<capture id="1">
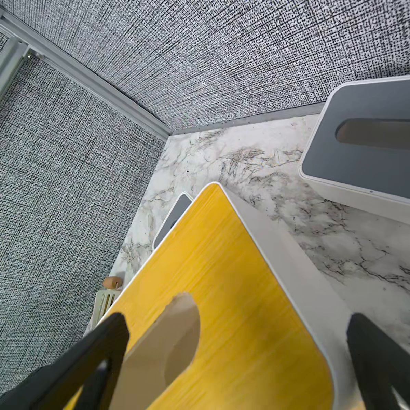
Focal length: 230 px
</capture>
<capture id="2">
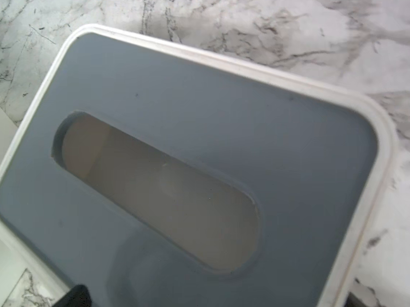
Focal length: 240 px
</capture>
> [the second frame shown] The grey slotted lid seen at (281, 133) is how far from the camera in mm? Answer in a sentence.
The camera is separated from the grey slotted lid seen at (281, 133) by 86 millimetres.
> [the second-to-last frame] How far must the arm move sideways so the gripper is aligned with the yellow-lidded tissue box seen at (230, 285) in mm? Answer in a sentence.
Relative to the jaws, the side-to-side position of the yellow-lidded tissue box seen at (230, 285) is 5 millimetres left.
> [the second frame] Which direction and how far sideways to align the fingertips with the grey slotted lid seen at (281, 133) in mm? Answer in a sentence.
The sideways correction needed to align the end effector with the grey slotted lid seen at (281, 133) is 28 millimetres right.
